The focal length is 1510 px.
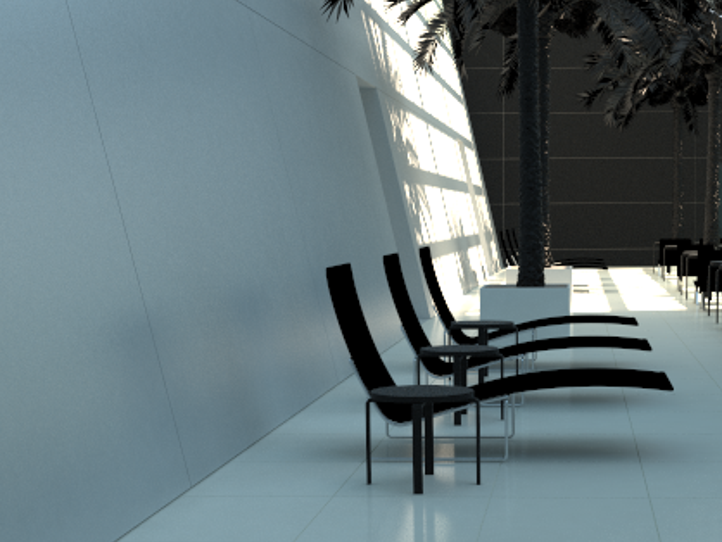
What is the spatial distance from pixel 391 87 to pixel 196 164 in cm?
1344

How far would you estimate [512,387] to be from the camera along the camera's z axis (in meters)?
8.99

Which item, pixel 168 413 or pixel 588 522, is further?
pixel 168 413

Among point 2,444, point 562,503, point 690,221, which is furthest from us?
point 690,221

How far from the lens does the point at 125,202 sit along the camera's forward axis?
8.27 meters

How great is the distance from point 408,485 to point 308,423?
8.64 ft

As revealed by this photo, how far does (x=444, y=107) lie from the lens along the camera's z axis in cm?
3339

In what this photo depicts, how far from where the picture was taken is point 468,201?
34.2 meters

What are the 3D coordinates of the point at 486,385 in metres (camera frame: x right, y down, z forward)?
(0.79, 0.73, 9.47)

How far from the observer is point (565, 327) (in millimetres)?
16599

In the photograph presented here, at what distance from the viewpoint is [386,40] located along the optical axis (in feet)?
78.9

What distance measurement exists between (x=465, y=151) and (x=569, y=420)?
26.7 metres

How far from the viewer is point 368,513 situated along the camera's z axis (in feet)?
24.1

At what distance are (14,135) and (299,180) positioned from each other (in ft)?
22.3

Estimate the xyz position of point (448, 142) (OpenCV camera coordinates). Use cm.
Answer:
(186, -268, 3205)

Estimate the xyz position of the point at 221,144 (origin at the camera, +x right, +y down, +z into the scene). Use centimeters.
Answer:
(-96, -88, 1091)

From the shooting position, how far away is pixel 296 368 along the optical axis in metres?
11.5

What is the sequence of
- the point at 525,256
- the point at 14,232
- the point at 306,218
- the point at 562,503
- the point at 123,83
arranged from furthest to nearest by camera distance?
the point at 525,256 → the point at 306,218 → the point at 123,83 → the point at 562,503 → the point at 14,232

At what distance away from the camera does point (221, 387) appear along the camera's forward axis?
30.4ft

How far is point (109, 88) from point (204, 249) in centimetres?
150

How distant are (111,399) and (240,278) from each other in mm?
3285

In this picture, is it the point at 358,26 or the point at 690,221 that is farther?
the point at 690,221

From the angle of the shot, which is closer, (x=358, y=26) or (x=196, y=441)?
(x=196, y=441)
